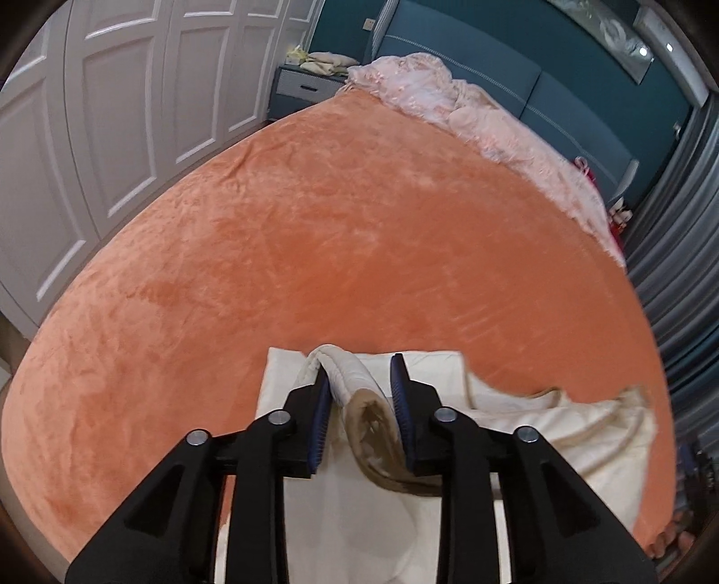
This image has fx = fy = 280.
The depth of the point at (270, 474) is 2 in.
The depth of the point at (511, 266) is 19 in.
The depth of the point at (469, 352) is 13 in.
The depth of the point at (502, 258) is 19 in.
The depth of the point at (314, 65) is 45 in.
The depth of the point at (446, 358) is 11 in.
